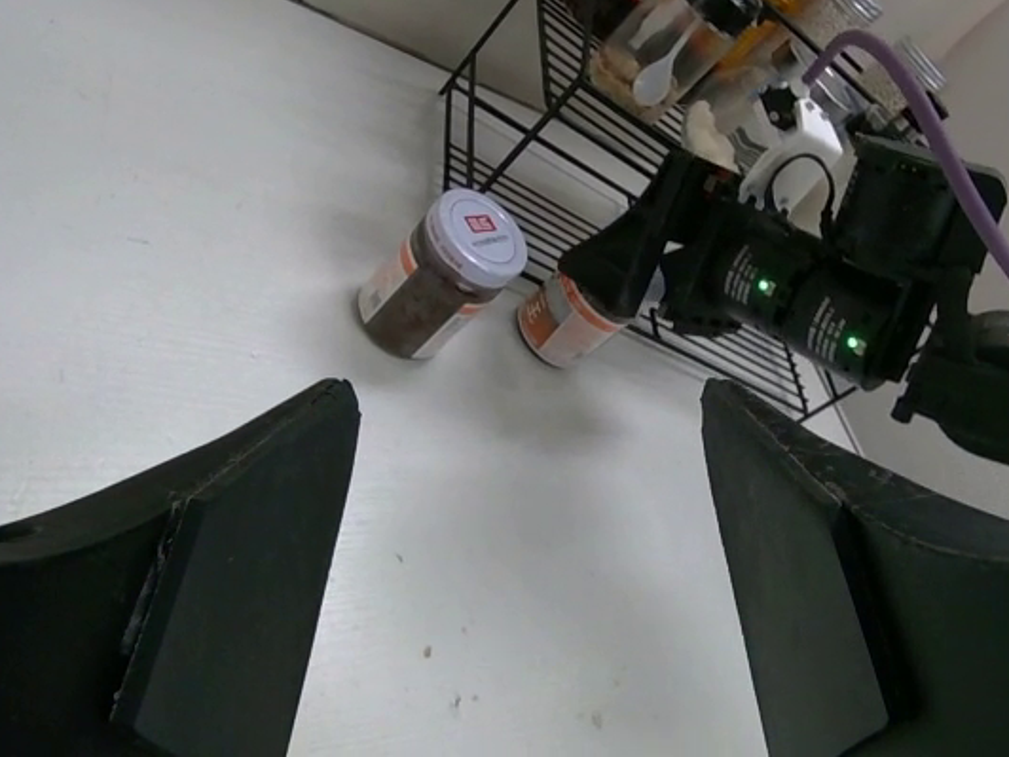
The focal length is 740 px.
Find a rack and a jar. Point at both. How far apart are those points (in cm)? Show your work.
Rack: pixel (748, 357), depth ≈ 74.5 cm
Jar: pixel (461, 255), depth ≈ 38.9 cm
Offset across the image ≈ 25.3 cm
Depth offset = 74.5 - 38.9 = 35.6 cm
Distance = sqrt(offset across the image^2 + depth offset^2) = sqrt(25.3^2 + 35.6^2) = 43.7 cm
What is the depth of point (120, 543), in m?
0.071
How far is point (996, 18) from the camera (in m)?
0.836
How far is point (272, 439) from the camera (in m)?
0.108
